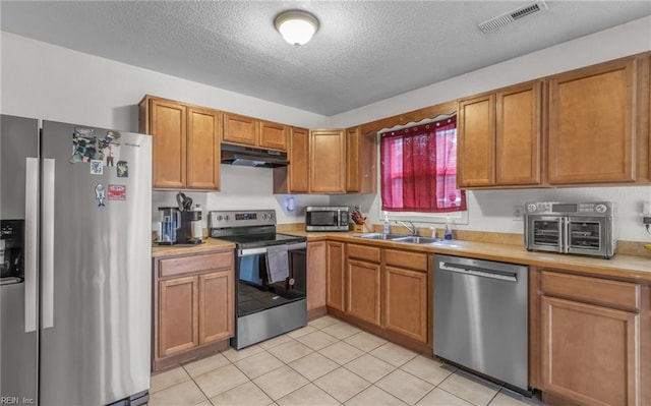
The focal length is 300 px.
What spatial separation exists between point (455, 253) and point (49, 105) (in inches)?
135

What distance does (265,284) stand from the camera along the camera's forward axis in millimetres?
2957

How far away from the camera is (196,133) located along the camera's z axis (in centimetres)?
282

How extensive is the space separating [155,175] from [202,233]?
79cm

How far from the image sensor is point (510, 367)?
2.08m

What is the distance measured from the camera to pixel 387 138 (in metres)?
3.76

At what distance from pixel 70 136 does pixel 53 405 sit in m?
1.56

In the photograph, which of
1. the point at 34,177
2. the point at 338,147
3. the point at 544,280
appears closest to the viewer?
the point at 34,177

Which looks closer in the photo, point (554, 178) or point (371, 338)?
point (554, 178)

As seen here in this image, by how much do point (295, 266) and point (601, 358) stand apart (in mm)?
2416

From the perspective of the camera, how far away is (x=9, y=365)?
5.33 ft

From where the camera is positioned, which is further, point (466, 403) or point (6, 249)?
point (466, 403)

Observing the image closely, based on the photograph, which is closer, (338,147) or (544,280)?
(544,280)

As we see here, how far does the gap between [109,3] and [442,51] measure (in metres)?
2.45

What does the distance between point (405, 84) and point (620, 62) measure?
5.69 ft

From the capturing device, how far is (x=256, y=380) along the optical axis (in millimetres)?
2268

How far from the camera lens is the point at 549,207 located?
2215mm

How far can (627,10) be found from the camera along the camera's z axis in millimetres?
2027

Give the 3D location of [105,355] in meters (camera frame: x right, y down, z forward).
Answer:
(-1.38, 0.96, 1.91)

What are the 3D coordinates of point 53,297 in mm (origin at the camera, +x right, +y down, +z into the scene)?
(-1551, 539, 1728)

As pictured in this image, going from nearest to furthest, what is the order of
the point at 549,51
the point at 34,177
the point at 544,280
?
the point at 34,177
the point at 544,280
the point at 549,51

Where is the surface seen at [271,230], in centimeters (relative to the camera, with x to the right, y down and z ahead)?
(-67, 34, 371)

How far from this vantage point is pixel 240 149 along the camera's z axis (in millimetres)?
3064
